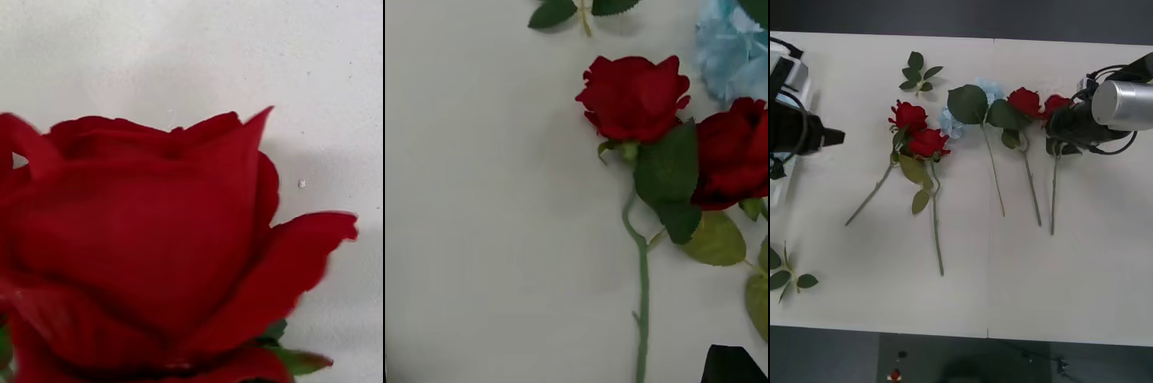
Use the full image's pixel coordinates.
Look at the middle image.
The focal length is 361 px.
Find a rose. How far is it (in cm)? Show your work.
Position in the image: (633, 97)
Endpoints: (575, 99), (688, 99)
Size in the image = 688 − 575 = 113 px
Actual size ≈ 8.4 cm
Distance from the camera = focal length × actual size ÷ size in the image = 361 × 8.4 ÷ 113 = 26.8 cm
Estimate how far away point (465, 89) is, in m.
0.306
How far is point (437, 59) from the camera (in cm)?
31.1
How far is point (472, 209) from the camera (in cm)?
28.4
